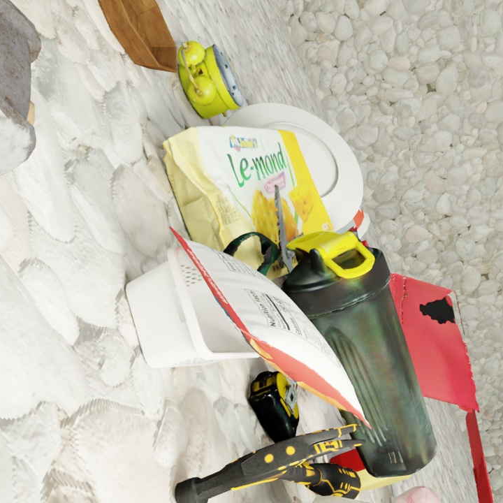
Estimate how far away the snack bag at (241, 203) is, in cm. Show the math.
Opposite edges: (176, 203), (323, 203)
Actual size ≈ 15.7 cm
Apparent size = 323 - 176 = 147 px
Focal length ≈ 640 px
Depth = focal length · actual size / apparent size = 640 · 15.7 / 147 = 68.4 cm
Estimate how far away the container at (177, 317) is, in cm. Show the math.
Opposite edges: (174, 246), (252, 357)
Actual size ≈ 10.3 cm
Apparent size = √((252 - 174)² + (357 - 246)²) = 136 px
Depth = focal length · actual size / apparent size = 640 · 10.3 / 136 = 48.5 cm
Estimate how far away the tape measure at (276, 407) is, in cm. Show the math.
Opposite edges: (260, 373), (294, 436)
Actual size ≈ 6.9 cm
Apparent size = √((294 - 260)² + (436 - 373)²) = 72 px
Depth = focal length · actual size / apparent size = 640 · 6.9 / 72 = 61.3 cm
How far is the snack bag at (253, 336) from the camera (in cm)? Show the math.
Opposite edges: (171, 228), (370, 426)
Actual size ≈ 19.0 cm
Apparent size = √((370 - 171)² + (426 - 228)²) = 281 px
Depth = focal length · actual size / apparent size = 640 · 19.0 / 281 = 43.3 cm
